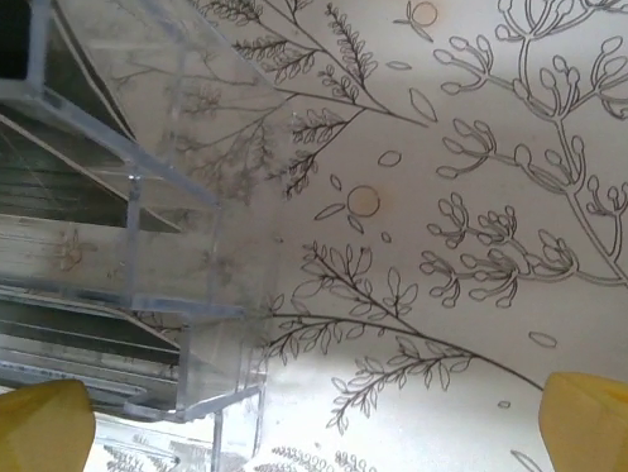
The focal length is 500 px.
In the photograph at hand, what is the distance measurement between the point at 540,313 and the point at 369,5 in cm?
9.6

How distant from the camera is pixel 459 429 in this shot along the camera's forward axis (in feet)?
0.435

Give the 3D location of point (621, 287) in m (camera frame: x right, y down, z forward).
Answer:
(0.077, 0.013, 0.125)

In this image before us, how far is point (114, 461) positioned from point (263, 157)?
104mm

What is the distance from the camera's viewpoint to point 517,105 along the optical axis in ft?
0.424

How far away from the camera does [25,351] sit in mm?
156

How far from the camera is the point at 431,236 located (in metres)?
0.134

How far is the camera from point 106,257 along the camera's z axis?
0.507 feet

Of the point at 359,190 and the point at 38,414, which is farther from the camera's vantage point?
the point at 359,190

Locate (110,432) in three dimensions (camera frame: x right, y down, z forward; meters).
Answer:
(-0.063, 0.060, 0.154)

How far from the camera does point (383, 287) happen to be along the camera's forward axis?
137 millimetres

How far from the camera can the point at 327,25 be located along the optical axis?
14.0 centimetres

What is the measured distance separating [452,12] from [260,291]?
9.5cm

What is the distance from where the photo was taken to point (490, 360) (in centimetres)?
13.1

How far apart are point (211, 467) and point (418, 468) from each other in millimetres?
60

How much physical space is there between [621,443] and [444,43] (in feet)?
0.337

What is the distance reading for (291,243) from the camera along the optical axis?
0.467 feet

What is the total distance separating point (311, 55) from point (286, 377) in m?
0.093

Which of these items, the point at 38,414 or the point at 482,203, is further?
the point at 482,203

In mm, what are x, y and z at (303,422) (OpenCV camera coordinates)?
(-3, 52, 141)
